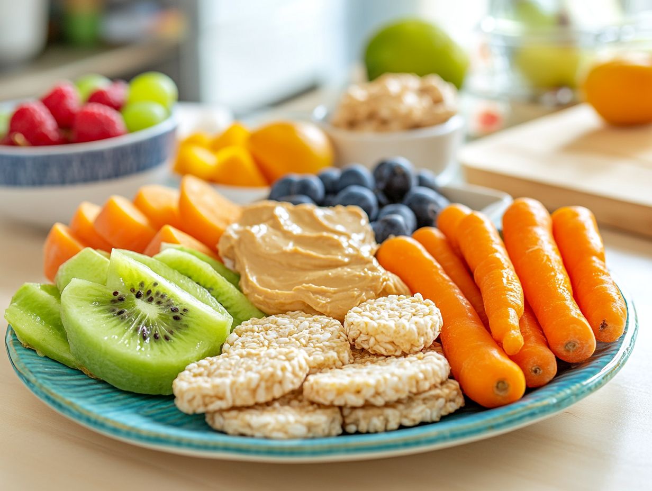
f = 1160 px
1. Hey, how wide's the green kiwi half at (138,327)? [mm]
45mm
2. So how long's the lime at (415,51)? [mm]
70mm
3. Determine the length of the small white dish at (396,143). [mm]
71mm
